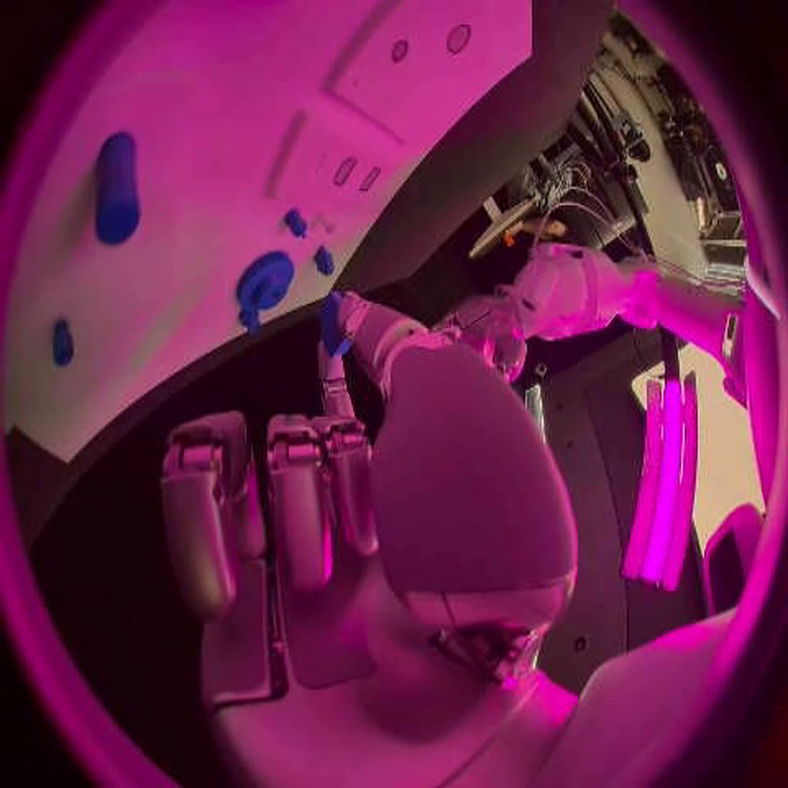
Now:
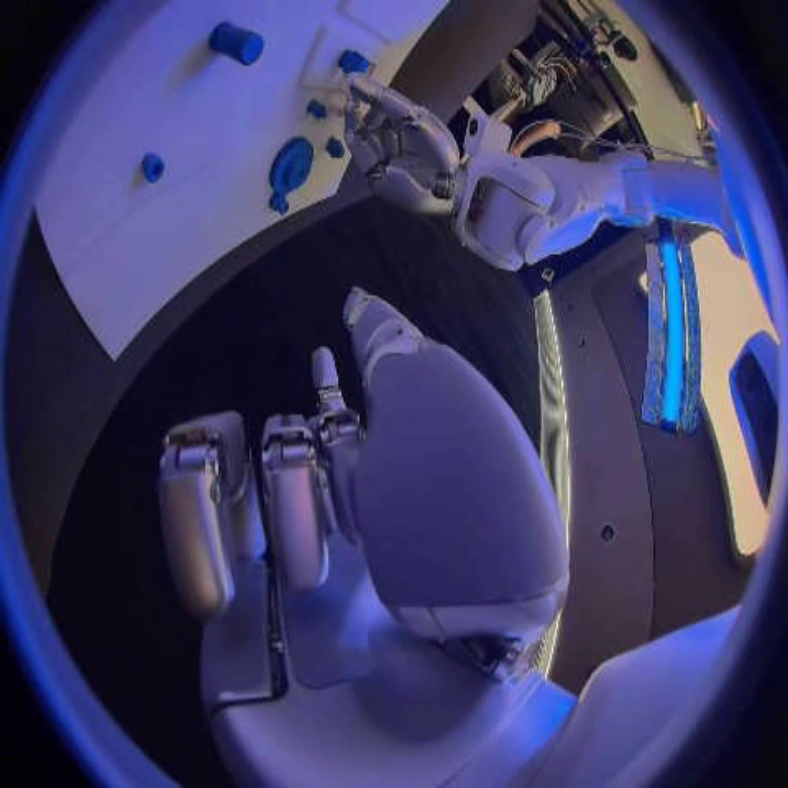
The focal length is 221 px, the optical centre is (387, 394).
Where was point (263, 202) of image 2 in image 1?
[232, 315]
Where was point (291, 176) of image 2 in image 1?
[263, 294]
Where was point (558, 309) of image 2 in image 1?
[548, 407]
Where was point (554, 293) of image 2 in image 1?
[545, 389]
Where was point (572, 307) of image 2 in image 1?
[561, 406]
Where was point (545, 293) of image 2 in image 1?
[537, 387]
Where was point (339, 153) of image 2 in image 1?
[327, 269]
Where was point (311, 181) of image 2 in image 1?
[294, 288]
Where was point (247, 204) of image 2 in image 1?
[209, 320]
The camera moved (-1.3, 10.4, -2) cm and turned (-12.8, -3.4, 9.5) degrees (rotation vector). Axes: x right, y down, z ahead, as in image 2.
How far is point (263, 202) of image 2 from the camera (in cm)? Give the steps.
In image 1: (232, 315)
Lens distortion: too large to triangulate
Depth by eye ~ 20.4 cm
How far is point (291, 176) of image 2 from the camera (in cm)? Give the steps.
In image 1: (263, 294)
Lens distortion: too large to triangulate
Depth by eye ~ 19.1 cm
